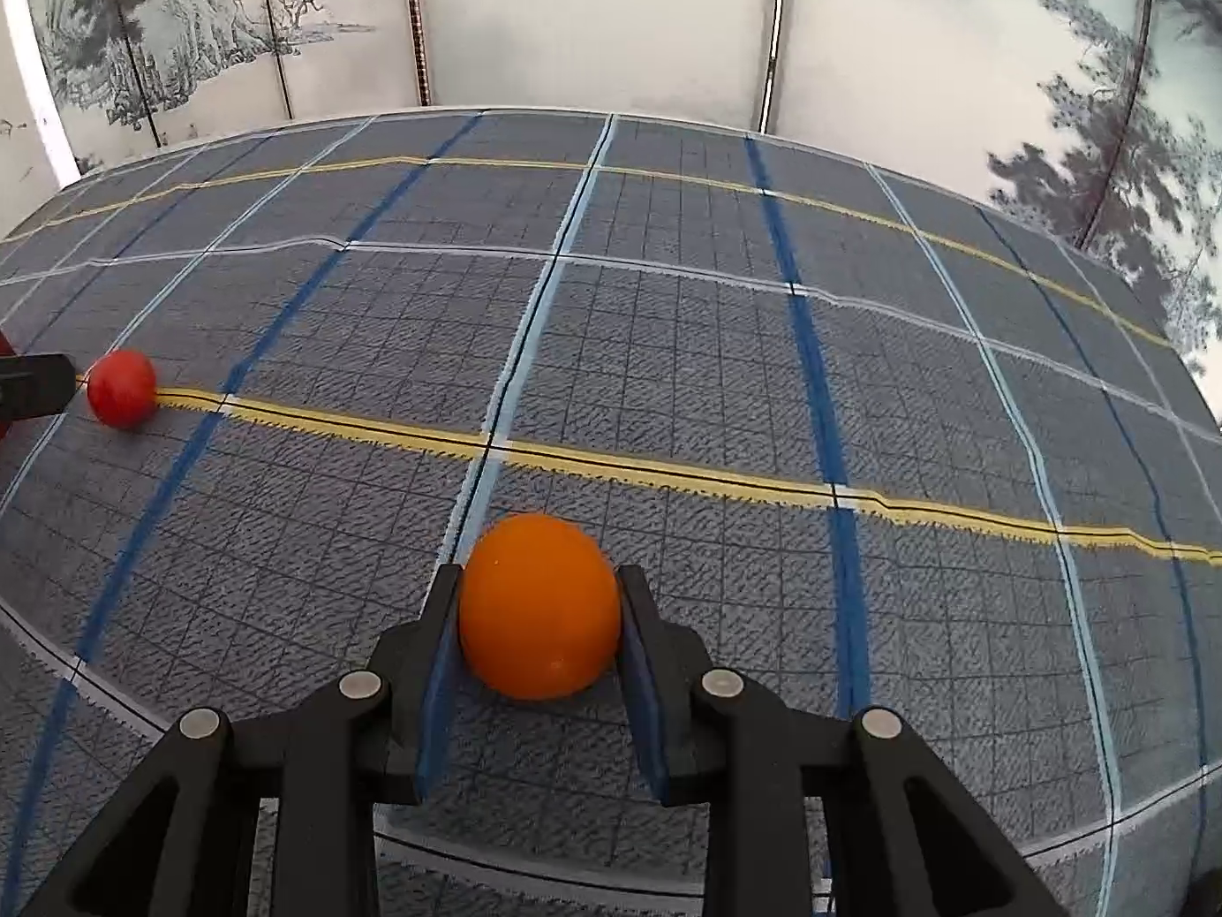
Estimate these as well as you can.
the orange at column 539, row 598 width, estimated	3.1 cm
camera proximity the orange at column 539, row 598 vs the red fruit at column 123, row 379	The orange
